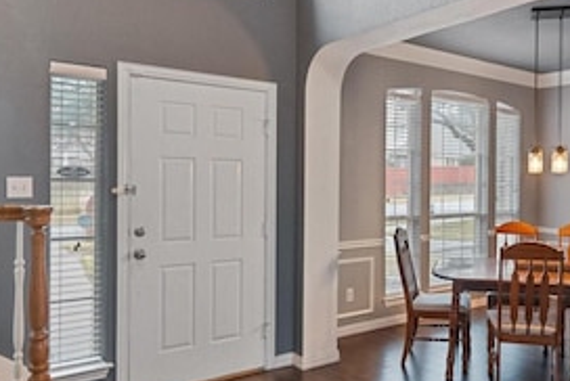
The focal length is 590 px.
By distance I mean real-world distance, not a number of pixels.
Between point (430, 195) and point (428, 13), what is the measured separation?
2.70 metres

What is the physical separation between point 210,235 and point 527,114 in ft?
13.3

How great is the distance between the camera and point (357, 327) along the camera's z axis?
516cm

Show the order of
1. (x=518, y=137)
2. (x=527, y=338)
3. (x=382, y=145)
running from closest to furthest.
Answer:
1. (x=527, y=338)
2. (x=382, y=145)
3. (x=518, y=137)

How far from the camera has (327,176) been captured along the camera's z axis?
4.35 m

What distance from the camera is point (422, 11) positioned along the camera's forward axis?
3.19 meters

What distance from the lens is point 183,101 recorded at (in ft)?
12.9

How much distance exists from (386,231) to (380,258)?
26 cm

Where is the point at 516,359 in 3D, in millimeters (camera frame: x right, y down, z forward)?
(1765, 1289, 4229)

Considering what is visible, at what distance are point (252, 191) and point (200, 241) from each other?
0.49 meters

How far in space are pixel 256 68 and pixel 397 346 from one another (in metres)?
2.43

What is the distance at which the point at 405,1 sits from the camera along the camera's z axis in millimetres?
3311

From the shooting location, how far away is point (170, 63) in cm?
390

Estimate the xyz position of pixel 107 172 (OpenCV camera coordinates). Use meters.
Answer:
(-0.99, -0.11, 3.75)

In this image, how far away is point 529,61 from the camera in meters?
5.76

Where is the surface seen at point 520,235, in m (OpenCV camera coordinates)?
(2.18, 0.42, 5.12)

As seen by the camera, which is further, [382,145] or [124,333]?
[382,145]

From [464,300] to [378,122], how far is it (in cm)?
175

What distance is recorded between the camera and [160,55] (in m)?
3.87

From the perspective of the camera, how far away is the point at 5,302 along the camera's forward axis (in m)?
3.52

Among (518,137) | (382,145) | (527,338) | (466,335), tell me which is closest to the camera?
(527,338)

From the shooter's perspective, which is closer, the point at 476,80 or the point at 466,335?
the point at 466,335

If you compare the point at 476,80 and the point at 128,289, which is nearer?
the point at 128,289
